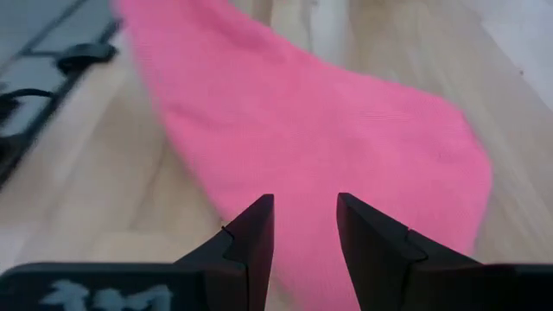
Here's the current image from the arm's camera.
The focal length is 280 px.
[INFO] range to the spot at pixel (109, 195) (cm): 19.1
[INFO] the pink cloth located at (328, 130) depth value (cm): 21.4
[INFO] the spot at pixel (312, 263) distance from viewpoint (cm): 15.7
